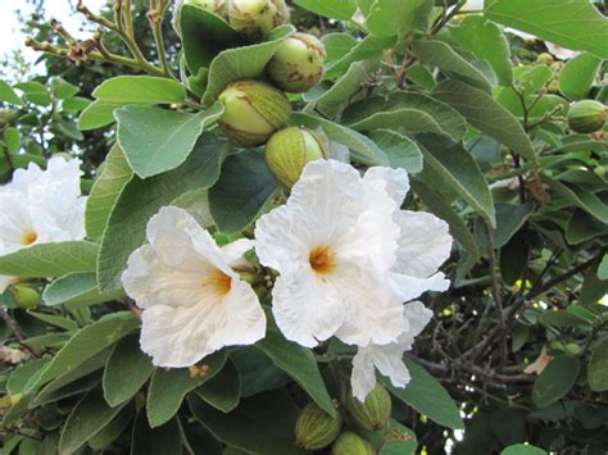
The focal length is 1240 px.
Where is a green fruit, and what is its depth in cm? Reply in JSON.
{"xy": [253, 112], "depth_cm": 39.2}
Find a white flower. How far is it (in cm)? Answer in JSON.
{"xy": [350, 255], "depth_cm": 38.3}
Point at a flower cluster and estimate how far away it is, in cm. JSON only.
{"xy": [313, 268], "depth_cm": 38.7}
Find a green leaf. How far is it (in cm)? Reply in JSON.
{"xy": [150, 204], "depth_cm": 39.5}
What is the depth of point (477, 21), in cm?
49.6
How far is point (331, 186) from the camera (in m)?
0.380
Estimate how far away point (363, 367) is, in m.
0.400
